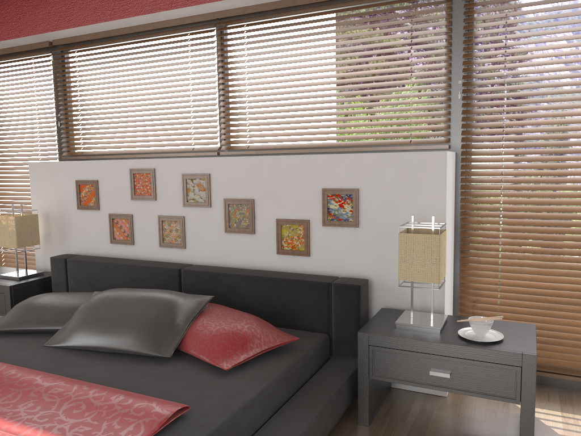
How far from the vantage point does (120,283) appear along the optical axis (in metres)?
3.10

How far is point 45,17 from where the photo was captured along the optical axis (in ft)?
11.6

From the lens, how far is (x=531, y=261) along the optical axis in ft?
8.31

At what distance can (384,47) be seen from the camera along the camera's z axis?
2779 mm

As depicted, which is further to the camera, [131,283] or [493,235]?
[131,283]

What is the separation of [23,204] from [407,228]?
3.22 meters

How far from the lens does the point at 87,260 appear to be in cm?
320

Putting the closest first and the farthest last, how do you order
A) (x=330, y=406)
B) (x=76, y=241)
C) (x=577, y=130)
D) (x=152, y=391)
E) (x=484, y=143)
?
(x=152, y=391) → (x=330, y=406) → (x=577, y=130) → (x=484, y=143) → (x=76, y=241)

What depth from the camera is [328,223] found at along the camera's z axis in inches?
105

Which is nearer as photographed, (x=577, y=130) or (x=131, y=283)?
(x=577, y=130)

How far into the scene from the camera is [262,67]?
3.11 metres

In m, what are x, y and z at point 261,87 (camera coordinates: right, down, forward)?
(-0.18, -0.80, 3.08)

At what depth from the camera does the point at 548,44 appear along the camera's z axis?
2.44m

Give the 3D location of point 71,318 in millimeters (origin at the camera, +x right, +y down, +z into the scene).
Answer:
(-1074, 493, 2463)

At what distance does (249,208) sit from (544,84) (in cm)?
163

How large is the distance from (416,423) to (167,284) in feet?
5.09

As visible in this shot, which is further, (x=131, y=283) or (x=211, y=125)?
(x=211, y=125)

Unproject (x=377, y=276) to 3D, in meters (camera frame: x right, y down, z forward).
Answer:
(0.44, 0.30, 2.58)

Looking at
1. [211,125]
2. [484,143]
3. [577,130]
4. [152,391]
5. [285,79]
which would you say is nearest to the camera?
[152,391]

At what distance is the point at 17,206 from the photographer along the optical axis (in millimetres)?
4138

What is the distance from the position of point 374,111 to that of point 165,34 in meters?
1.57

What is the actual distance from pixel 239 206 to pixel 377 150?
842 mm

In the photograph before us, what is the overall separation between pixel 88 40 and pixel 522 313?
3.37 metres
